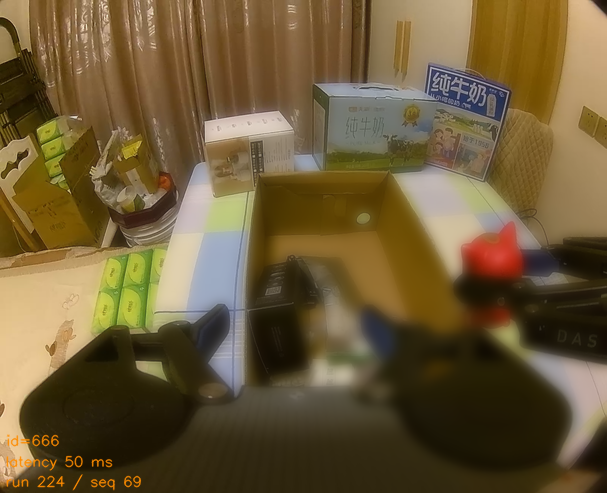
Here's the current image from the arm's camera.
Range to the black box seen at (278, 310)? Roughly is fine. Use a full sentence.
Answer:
Along the camera's viewing axis, the black box seen at (278, 310) is 0.25 meters out.
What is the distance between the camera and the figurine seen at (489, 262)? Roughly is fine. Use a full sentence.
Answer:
The distance from the camera to the figurine seen at (489, 262) comes out to 0.14 meters.
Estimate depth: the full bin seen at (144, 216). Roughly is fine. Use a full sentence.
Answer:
From the viewpoint of this photo, the full bin seen at (144, 216) is 0.96 meters away.
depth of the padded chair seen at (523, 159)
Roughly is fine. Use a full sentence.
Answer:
As far as I can tell, the padded chair seen at (523, 159) is 0.72 meters from the camera.
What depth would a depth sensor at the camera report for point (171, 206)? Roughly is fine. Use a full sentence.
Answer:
Point (171, 206) lies at roughly 1.05 meters from the camera.
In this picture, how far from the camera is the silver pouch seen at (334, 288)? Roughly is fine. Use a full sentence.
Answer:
From where the picture was taken, the silver pouch seen at (334, 288) is about 0.35 meters away.
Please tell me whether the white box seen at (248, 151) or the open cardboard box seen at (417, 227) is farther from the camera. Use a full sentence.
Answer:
As for the white box seen at (248, 151) and the open cardboard box seen at (417, 227), the farther away is the white box.
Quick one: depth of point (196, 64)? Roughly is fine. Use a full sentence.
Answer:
The camera depth at point (196, 64) is 1.12 meters.
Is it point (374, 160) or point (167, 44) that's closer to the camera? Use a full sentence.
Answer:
Between point (374, 160) and point (167, 44), the one more in the foreground is point (374, 160).
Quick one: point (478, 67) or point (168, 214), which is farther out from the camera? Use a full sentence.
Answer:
In terms of distance to the camera, between point (168, 214) and point (478, 67) the larger belongs to point (168, 214).
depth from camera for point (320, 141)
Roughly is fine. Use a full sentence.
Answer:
The distance from the camera to point (320, 141) is 0.62 meters.
